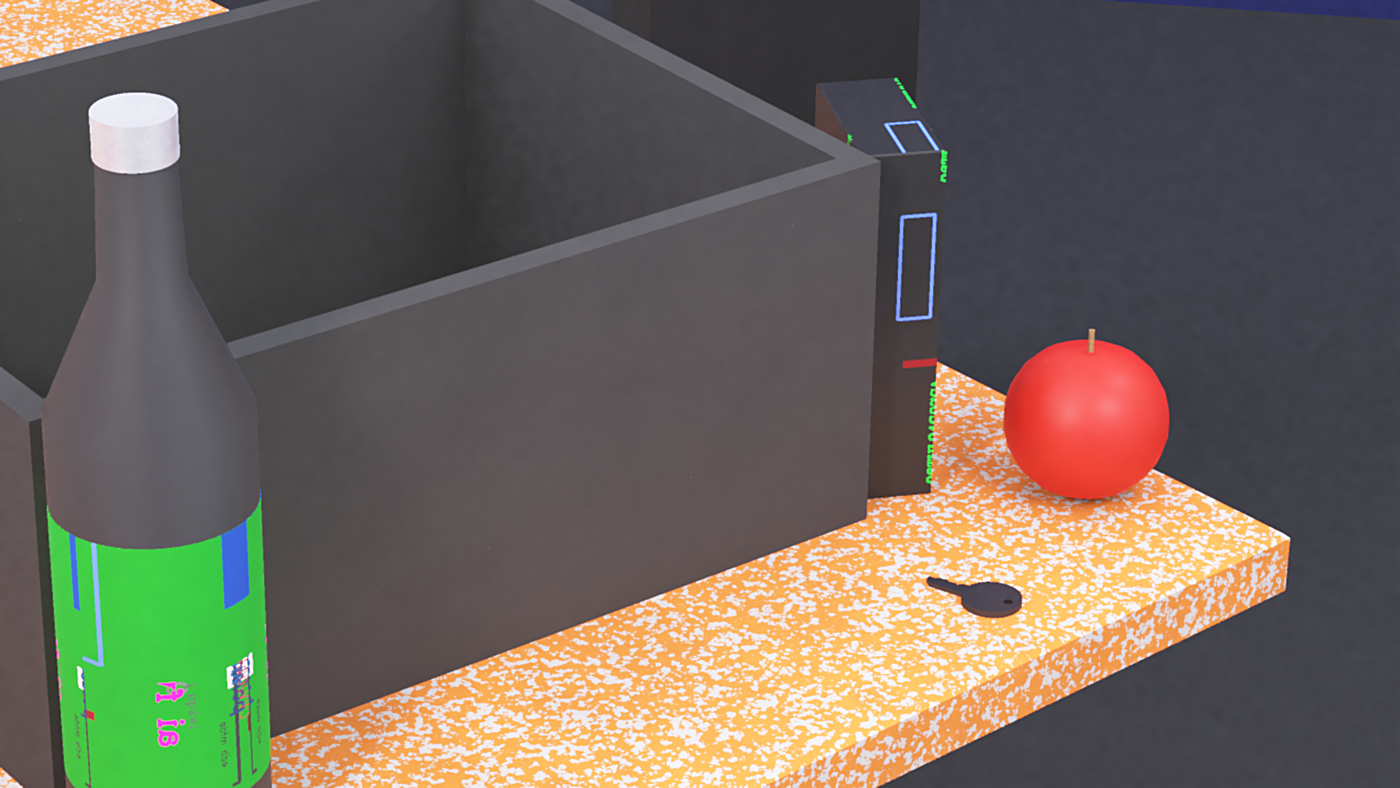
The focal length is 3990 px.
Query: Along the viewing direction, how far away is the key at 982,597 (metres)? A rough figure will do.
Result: I'd say 1.7 meters.
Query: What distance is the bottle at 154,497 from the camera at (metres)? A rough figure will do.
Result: 1.4 meters.
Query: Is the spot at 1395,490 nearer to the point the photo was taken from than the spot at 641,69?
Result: No.
